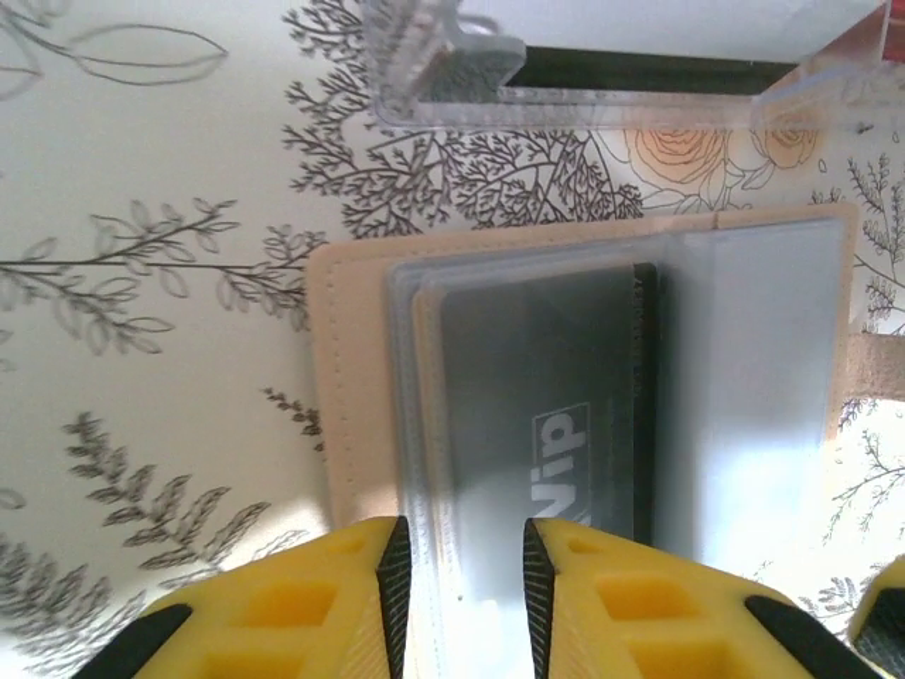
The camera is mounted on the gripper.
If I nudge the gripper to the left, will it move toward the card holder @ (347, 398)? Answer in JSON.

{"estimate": true}

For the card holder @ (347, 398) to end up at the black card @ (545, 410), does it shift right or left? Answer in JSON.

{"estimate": "right"}

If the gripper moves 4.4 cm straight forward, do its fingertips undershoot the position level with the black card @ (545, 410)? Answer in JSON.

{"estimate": false}

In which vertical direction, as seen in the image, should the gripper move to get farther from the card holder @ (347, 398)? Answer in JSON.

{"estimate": "down"}

